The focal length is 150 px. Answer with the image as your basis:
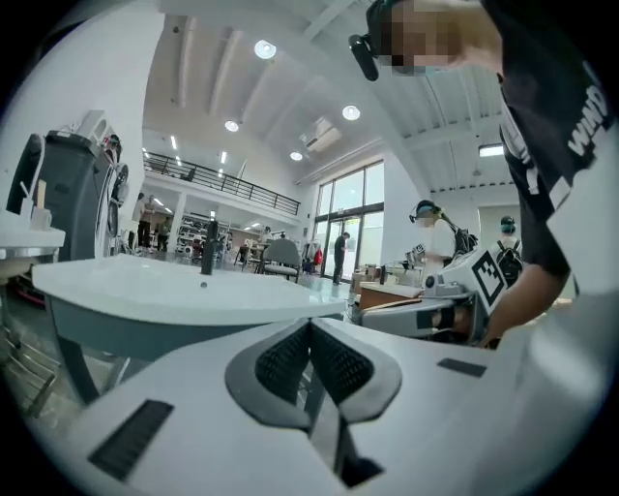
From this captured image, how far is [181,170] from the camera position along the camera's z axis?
13.802 feet

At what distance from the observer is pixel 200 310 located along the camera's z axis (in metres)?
0.191

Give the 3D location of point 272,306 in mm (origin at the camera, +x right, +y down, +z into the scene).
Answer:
(-75, 119, 277)

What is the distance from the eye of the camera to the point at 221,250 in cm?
535.9

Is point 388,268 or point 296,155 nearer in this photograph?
point 388,268

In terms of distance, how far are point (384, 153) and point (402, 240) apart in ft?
9.827

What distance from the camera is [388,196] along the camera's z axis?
149.36 inches

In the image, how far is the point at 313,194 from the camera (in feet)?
21.413

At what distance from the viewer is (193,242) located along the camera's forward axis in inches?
168.57

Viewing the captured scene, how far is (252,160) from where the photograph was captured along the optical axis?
5726 millimetres

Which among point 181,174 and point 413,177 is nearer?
point 413,177

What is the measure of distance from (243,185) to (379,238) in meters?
5.612

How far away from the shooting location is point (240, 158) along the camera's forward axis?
18.461 feet

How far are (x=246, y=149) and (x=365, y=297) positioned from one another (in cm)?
719.8

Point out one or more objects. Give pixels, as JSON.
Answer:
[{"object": "basin", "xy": [163, 290]}]

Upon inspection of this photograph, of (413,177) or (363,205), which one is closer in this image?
(413,177)

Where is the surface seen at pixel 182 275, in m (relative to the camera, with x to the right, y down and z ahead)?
(-0.386, 0.086, 0.357)

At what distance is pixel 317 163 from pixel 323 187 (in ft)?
3.798
